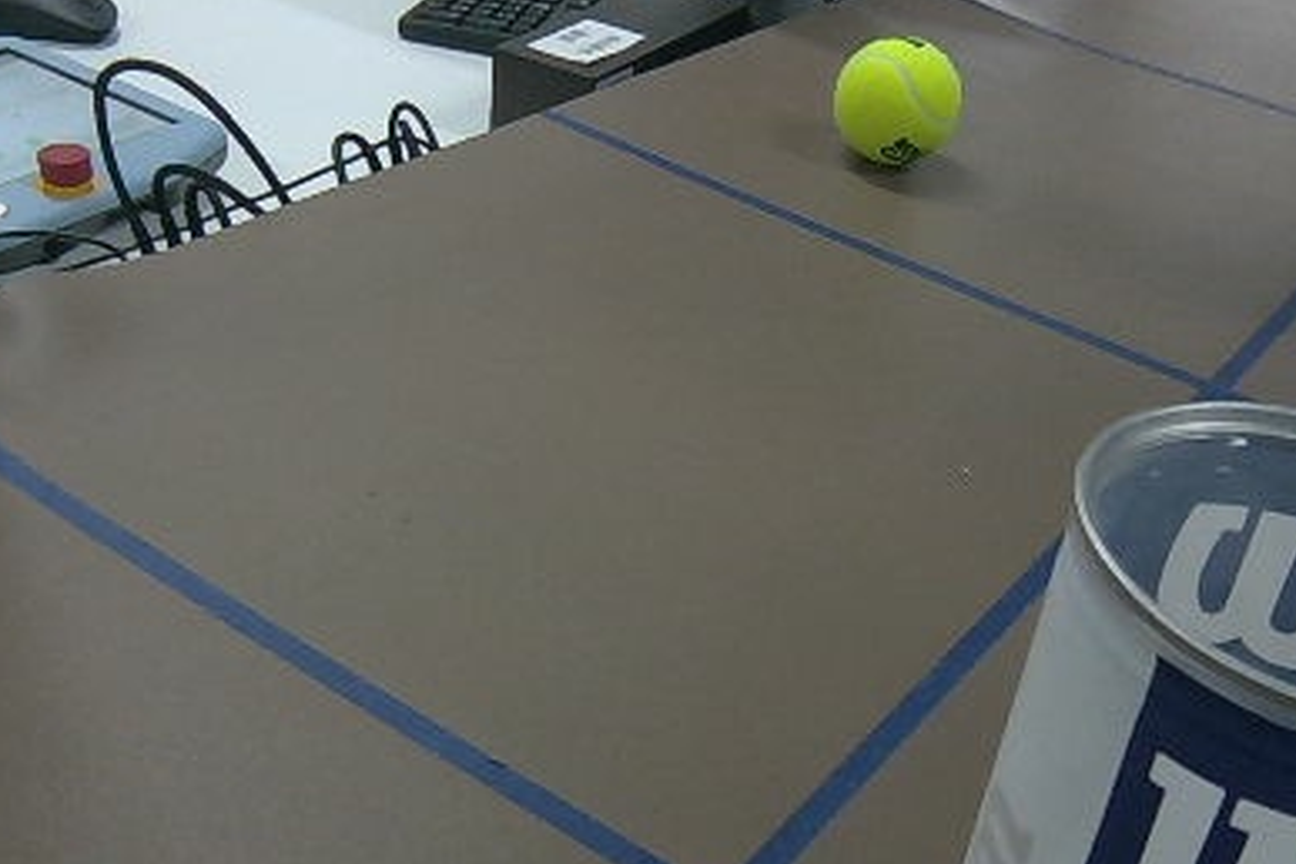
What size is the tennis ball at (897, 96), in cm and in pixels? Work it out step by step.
Actual size ≈ 6.6 cm
Edges: (897, 38), (897, 165)
Size in pixels = 165 − 38 = 127 px
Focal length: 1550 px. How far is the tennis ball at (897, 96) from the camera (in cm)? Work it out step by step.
Depth = focal length × actual size ÷ size in pixels = 1550 × 6.6 ÷ 127 = 80.6 cm
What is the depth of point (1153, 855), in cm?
22.1
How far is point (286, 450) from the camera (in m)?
0.57
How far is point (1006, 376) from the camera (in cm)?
68.5
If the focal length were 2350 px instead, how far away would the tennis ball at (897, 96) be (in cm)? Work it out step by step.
Depth = focal length × actual size ÷ size in pixels = 2350 × 6.6 ÷ 127 = 122.1 cm
